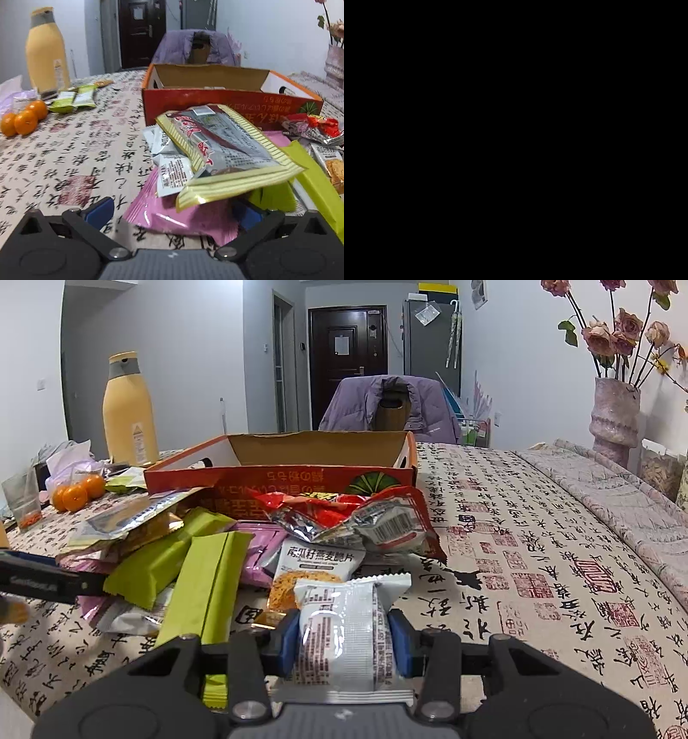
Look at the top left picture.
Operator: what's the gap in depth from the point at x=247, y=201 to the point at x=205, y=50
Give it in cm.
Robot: 105.6 cm farther.
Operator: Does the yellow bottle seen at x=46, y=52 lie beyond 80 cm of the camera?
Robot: no
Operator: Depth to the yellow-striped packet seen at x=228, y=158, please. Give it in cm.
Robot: Roughly 12.0 cm from the viewpoint.
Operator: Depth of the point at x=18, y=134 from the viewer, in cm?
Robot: Depth: 30.4 cm.
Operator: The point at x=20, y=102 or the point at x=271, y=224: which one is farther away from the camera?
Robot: The point at x=20, y=102 lies farther out.
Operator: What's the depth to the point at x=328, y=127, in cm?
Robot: Maybe 19.3 cm.
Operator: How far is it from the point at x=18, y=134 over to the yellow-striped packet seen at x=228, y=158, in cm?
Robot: It comes to 41.5 cm.
